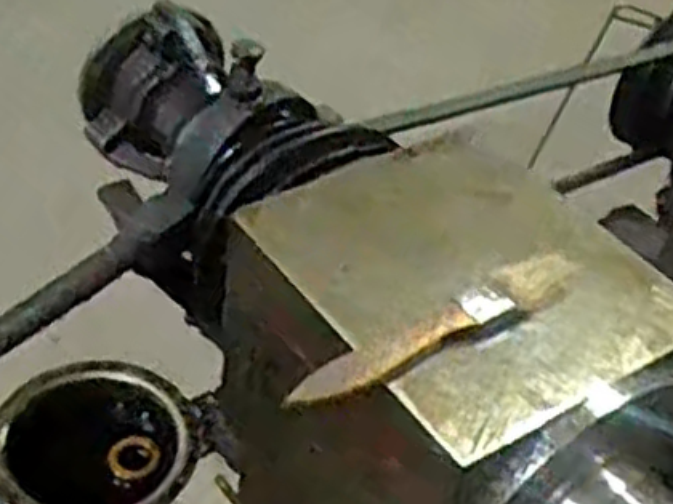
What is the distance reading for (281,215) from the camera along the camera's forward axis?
478mm

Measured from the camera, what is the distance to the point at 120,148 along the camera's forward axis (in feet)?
2.255

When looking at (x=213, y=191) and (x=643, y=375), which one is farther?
(x=213, y=191)

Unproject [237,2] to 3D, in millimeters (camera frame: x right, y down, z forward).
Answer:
(-111, -282, 1182)

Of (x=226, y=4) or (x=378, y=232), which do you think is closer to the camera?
(x=378, y=232)

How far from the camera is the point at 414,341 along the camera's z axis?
43.8 centimetres

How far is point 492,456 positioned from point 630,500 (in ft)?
0.250

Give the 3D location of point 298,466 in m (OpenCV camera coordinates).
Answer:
(-0.022, 0.127, 0.622)

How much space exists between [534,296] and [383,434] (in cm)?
20.3

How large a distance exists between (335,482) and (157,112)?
0.859 ft

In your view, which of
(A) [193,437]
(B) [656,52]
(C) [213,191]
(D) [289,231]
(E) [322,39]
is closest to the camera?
(D) [289,231]

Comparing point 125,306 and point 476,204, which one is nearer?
point 476,204

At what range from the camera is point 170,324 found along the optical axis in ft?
2.824

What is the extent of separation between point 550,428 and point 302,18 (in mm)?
1029

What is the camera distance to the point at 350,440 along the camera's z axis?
2.053 ft

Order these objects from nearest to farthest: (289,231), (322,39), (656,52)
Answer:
(289,231), (656,52), (322,39)

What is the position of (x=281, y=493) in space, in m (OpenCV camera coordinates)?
(-0.033, 0.145, 0.626)

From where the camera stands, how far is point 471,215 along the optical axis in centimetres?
50.9

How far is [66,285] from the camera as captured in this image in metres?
0.569

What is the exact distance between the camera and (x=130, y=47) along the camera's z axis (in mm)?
669

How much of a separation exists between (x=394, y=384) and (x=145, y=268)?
22.2 centimetres

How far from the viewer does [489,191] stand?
1.683ft

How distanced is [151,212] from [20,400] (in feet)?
0.691
